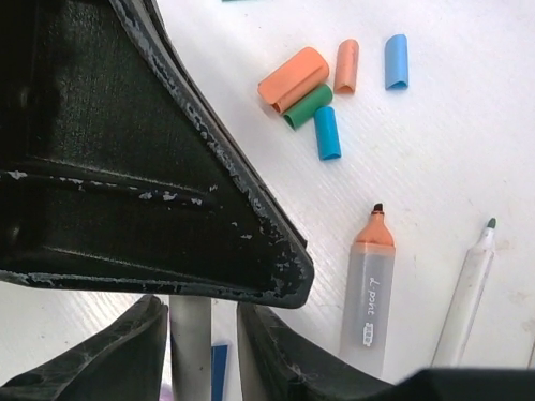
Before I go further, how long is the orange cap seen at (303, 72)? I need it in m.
0.04 m
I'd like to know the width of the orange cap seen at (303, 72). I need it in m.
0.02 m
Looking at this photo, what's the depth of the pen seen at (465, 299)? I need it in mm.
234 mm
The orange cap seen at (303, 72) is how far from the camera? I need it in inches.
10 in
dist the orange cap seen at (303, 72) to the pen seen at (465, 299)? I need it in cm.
16 cm
